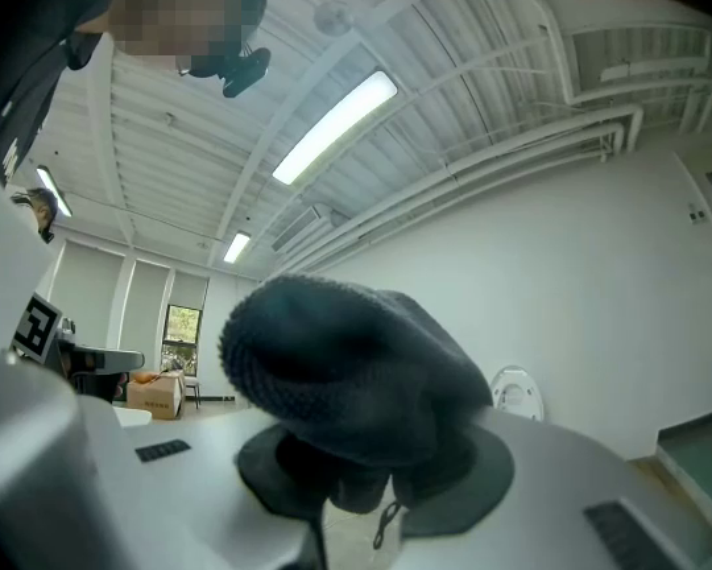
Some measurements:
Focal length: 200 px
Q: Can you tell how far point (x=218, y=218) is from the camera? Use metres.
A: 2.571 metres
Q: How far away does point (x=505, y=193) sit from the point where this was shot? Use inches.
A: 56.6 inches
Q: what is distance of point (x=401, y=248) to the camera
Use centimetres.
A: 219.8 centimetres
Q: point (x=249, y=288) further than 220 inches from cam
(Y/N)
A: N
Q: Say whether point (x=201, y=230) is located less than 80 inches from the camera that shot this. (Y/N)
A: N
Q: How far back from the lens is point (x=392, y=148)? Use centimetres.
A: 160.2 centimetres
